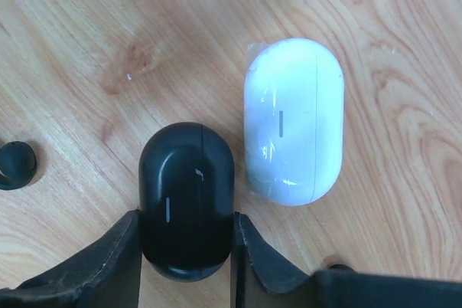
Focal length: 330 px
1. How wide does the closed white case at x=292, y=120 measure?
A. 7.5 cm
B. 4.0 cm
B
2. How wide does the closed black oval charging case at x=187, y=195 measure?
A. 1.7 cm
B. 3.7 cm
B
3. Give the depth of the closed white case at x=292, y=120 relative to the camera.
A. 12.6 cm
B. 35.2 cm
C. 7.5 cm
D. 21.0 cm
A
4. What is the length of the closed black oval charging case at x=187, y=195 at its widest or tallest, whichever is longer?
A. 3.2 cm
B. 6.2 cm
B
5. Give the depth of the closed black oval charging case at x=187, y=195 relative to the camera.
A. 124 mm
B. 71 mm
A
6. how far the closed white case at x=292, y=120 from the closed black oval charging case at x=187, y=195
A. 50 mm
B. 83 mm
A
